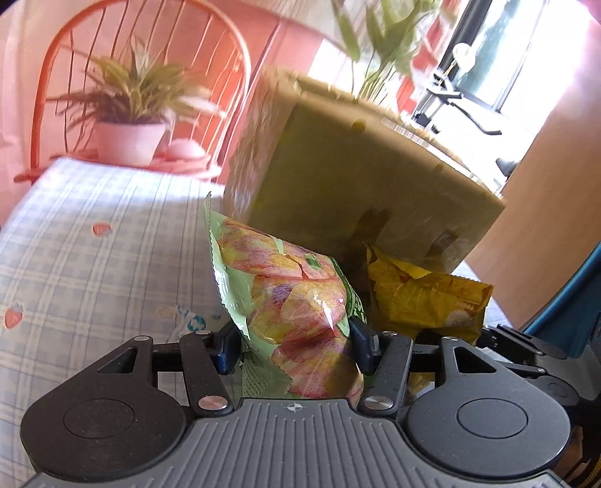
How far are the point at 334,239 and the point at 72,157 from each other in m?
0.49

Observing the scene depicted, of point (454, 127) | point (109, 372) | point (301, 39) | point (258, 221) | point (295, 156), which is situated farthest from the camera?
point (454, 127)

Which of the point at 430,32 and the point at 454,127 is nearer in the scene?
the point at 430,32

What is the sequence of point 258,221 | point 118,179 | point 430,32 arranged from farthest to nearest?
1. point 430,32
2. point 118,179
3. point 258,221

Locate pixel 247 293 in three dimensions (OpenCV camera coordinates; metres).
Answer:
(-0.022, 0.017, 0.124)

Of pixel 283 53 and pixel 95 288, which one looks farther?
pixel 283 53

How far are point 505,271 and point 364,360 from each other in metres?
0.68

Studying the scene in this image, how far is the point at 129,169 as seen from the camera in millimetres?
414

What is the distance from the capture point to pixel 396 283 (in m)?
0.19

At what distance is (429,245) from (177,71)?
1.569 ft

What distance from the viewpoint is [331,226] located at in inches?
9.71

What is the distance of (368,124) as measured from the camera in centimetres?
18.3

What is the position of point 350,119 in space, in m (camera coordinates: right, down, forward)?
(0.038, -0.096, 0.178)

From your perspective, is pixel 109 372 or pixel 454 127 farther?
pixel 454 127

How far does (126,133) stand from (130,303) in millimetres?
346

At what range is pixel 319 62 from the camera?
1.590 ft

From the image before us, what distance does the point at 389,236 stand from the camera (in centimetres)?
26.8

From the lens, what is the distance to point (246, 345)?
118mm

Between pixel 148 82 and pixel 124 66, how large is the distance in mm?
58

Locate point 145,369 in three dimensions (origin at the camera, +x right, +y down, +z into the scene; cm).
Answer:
(-4.5, 3.4, 7.0)

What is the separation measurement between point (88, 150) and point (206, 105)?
0.797 feet

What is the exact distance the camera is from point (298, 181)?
21.0 cm

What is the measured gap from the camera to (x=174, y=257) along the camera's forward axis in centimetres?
30.8
